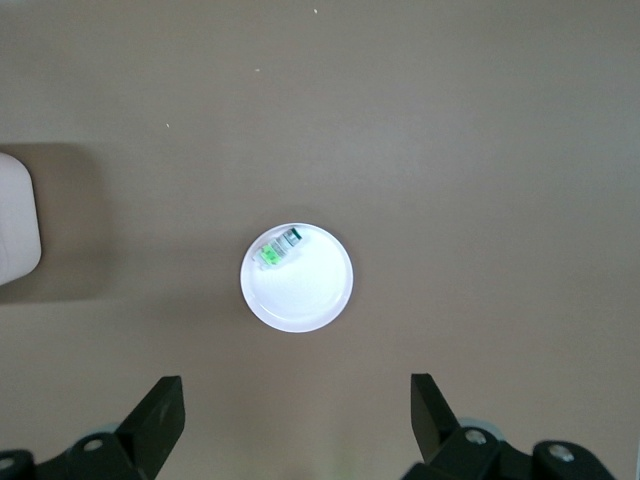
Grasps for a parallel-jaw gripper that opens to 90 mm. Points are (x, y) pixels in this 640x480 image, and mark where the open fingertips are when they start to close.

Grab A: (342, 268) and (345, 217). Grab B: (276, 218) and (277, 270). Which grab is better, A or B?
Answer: B

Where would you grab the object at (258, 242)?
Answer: [[280, 267], [282, 219]]

